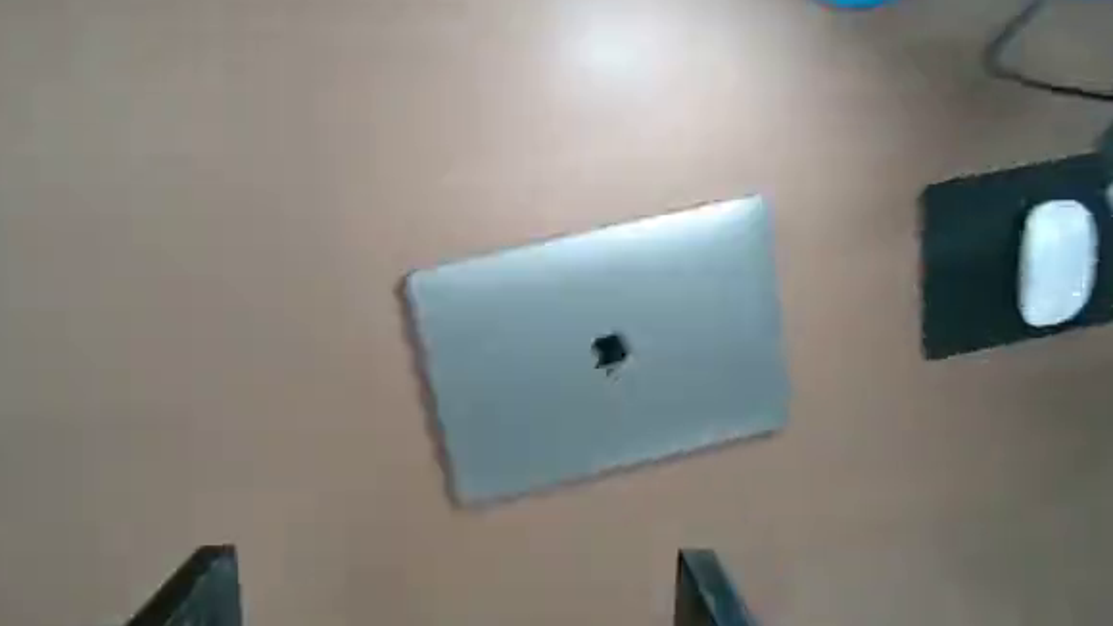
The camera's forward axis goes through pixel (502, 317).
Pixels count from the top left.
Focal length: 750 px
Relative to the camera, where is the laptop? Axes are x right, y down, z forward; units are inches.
3.7, 0.9, 24.4
